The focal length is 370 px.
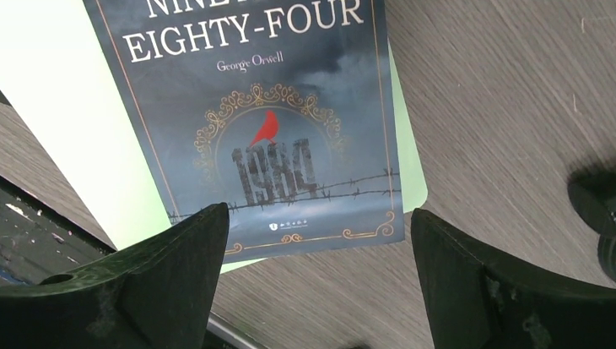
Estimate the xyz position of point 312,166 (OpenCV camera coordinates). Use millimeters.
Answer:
(3, -5, 217)

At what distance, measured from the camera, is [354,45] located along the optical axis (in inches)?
7.30

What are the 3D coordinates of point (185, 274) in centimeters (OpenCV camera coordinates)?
(-3.5, 2.9, 10.7)

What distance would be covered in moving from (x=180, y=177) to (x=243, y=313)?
13.1cm

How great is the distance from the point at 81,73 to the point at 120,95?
3.1 cm

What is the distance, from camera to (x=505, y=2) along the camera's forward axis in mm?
201

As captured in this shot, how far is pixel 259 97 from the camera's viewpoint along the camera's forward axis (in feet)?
0.655

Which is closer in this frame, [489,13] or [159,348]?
[159,348]

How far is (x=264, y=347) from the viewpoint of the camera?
309 mm

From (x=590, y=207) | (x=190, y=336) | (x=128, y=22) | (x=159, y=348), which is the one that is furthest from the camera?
(x=590, y=207)

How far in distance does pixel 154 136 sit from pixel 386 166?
0.135 meters

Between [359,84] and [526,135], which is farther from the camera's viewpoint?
[526,135]

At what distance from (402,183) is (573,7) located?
0.144m

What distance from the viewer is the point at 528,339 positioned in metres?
0.063

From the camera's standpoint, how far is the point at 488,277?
78 millimetres

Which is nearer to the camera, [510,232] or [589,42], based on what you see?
[589,42]

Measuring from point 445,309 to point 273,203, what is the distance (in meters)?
0.139

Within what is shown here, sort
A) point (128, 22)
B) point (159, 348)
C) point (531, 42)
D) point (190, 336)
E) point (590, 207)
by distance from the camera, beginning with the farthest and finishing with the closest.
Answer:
point (590, 207), point (531, 42), point (128, 22), point (190, 336), point (159, 348)

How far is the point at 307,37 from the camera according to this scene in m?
0.186

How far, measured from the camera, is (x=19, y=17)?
0.197 metres

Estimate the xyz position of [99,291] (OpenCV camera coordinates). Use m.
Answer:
(-0.038, 0.021, 0.068)

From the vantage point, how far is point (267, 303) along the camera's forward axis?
0.288 metres

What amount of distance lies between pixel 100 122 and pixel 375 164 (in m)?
0.166
